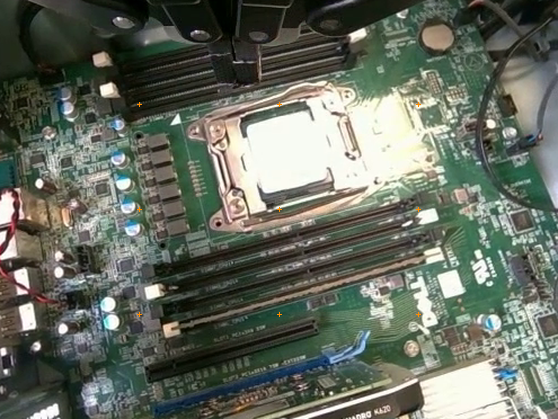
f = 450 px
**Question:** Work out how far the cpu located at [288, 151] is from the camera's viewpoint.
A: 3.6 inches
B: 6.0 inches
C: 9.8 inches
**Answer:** C

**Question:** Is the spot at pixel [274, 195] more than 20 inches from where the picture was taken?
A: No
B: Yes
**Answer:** A

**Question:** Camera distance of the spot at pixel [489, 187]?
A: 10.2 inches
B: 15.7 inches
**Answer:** A

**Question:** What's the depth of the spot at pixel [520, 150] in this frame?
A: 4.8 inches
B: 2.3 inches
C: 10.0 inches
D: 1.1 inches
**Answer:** C

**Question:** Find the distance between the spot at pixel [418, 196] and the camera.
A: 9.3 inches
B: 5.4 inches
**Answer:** A

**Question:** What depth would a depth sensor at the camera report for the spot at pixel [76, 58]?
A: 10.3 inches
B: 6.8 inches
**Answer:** A

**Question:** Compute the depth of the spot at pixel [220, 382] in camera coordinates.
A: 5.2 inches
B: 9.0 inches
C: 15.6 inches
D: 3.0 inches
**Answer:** B

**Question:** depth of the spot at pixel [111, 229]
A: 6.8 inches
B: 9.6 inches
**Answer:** B

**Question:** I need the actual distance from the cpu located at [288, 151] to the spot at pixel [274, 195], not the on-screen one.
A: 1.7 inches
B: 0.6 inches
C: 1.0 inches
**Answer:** C

